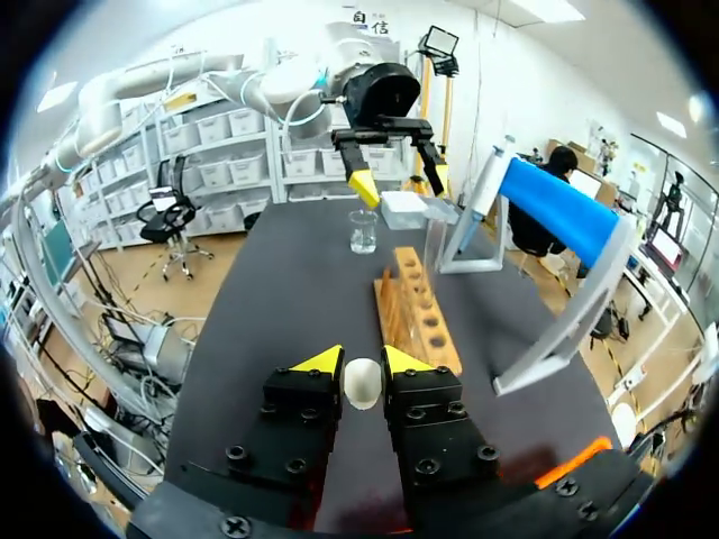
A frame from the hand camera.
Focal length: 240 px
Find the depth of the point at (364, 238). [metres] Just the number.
0.52
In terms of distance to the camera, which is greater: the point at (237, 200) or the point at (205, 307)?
point at (237, 200)
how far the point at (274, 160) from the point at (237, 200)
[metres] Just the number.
0.59
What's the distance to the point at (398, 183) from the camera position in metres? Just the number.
2.25
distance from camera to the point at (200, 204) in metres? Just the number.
2.02
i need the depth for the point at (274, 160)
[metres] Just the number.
1.72
